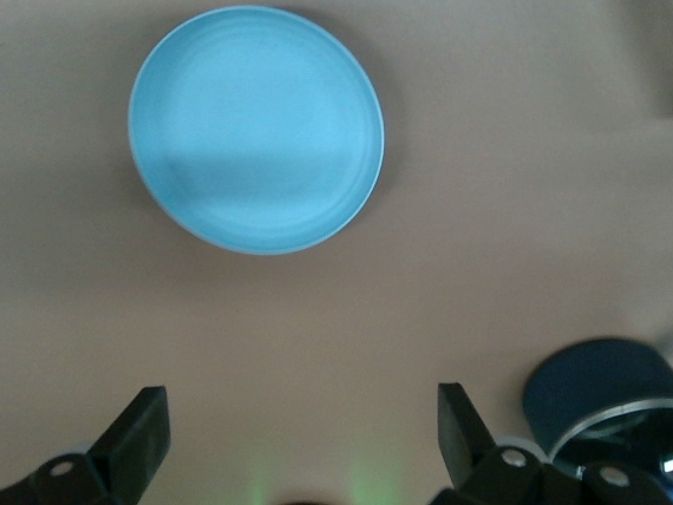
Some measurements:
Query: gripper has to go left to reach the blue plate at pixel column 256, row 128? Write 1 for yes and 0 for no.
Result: 1
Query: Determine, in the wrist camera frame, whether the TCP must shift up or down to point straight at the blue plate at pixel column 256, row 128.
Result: To line up on the blue plate at pixel column 256, row 128, the camera view shows the gripper should go up.
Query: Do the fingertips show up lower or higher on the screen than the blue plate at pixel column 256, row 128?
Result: The fingertips are lower in the photo.
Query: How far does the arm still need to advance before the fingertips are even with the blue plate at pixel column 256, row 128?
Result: Looking down the gripper's axis, the fingertips are behind the blue plate at pixel column 256, row 128 by 22.9 cm.
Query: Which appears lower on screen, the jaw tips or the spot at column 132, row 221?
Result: The jaw tips are lower in the picture.
